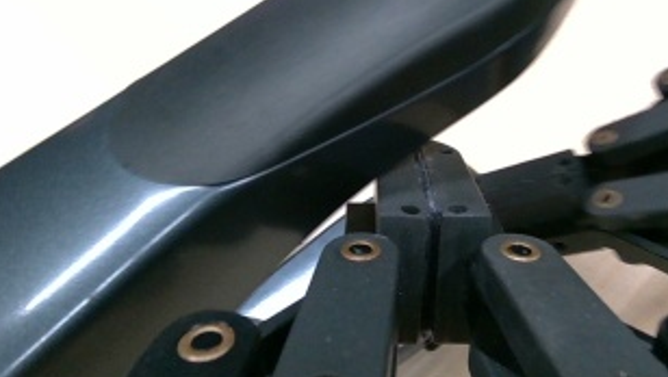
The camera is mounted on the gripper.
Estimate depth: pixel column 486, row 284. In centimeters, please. The depth is 7.1 cm.
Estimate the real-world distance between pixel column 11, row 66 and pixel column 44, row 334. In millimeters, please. Close to 204 mm.
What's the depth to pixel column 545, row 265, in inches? Roughly 2.7 in.
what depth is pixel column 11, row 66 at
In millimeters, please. Close to 235 mm.
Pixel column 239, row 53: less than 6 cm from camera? No.
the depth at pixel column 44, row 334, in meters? Estimated at 0.081 m.
